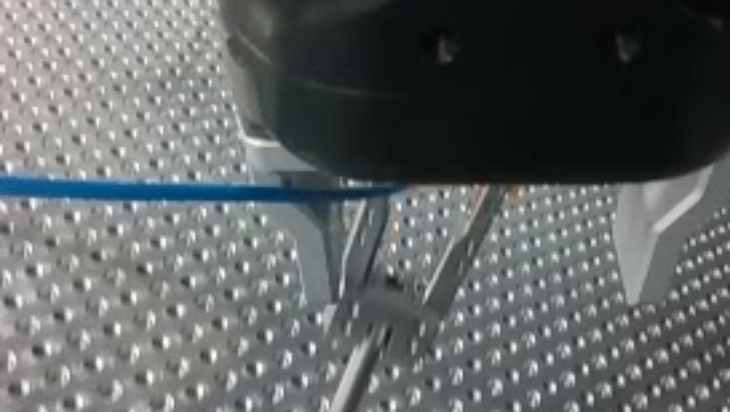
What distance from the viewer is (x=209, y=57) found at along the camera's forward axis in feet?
1.82

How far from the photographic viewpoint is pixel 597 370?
414 millimetres

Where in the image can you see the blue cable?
(46,183)

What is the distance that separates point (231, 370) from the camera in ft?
1.13

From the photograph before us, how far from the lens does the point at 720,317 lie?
49.0cm

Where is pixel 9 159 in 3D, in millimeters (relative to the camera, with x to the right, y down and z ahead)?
(-173, -23, 411)

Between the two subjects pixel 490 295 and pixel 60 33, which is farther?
pixel 60 33

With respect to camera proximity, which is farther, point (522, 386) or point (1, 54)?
point (1, 54)

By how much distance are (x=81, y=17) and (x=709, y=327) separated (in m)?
0.44

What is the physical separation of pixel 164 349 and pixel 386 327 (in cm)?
15.2

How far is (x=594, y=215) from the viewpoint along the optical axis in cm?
54.4

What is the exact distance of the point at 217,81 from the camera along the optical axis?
0.53m

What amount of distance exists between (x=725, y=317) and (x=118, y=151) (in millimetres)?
371

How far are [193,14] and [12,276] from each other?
0.30 m

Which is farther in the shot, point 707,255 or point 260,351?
point 707,255

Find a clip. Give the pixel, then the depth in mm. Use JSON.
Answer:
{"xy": [381, 309], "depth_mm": 217}

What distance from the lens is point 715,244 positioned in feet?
1.84

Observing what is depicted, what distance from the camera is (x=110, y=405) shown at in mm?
315

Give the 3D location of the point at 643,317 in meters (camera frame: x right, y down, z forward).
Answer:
(0.162, 0.065, 0.465)
